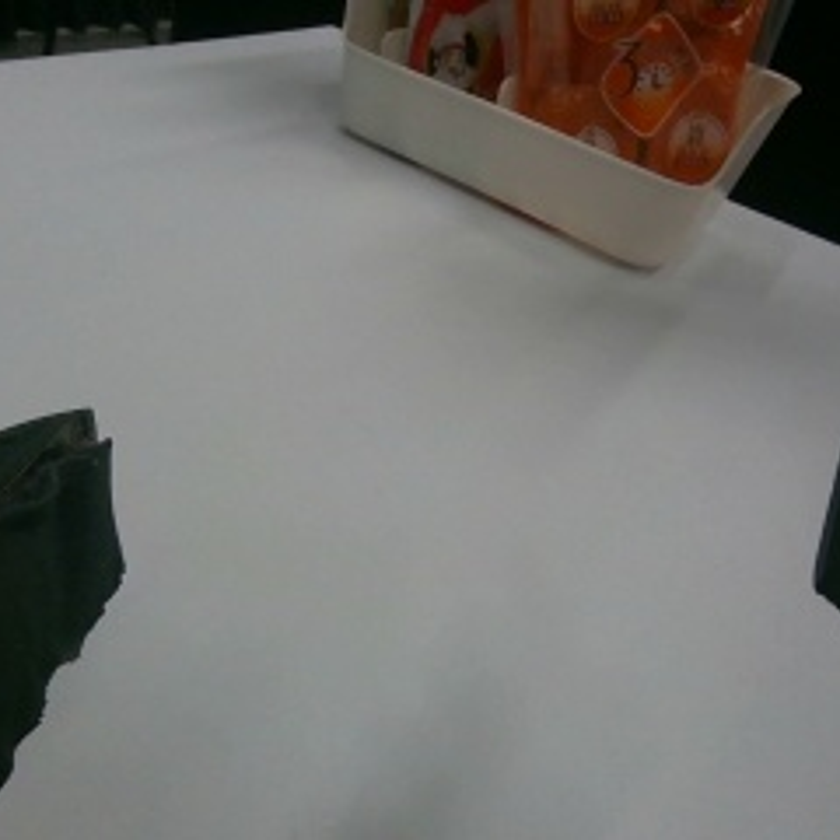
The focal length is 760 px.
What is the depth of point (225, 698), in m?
0.17
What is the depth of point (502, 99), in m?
0.40
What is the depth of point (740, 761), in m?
0.19
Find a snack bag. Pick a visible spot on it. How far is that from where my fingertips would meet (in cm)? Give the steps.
Where the fingertips would meet: pixel (456, 471), depth ~ 11.4 cm
Snack bag: pixel (631, 61), depth ~ 37.0 cm
Ahead = object depth - fingertip depth = 37.0 - 11.4 = 25.6 cm
Right of the fingertips ~ 10.7 cm
Down from the fingertips ~ -18.3 cm
Straight-line distance = sqrt(ahead**2 + right**2 + down**2) = sqrt(25.6**2 + 10.7**2 + (-18.3)**2) = 33.2 cm
